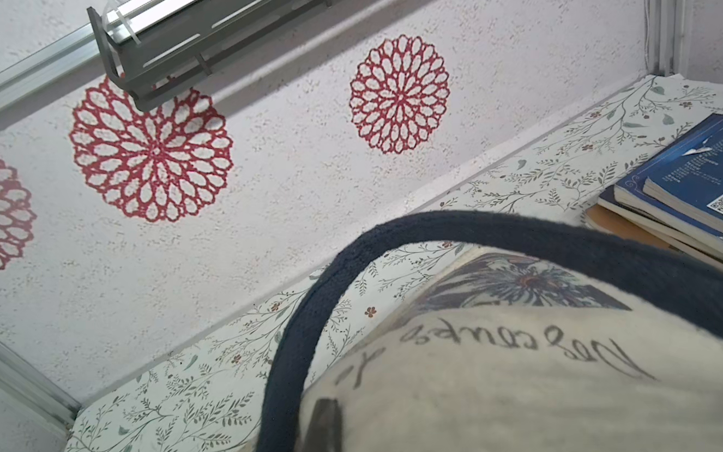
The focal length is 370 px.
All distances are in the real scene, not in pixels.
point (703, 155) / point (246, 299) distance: 63.0 cm
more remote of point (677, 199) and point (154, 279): Point (154, 279)
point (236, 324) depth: 59.7 cm
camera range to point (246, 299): 64.3 cm
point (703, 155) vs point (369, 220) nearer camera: Point (703, 155)
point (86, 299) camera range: 56.0 cm
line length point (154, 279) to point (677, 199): 67.3 cm
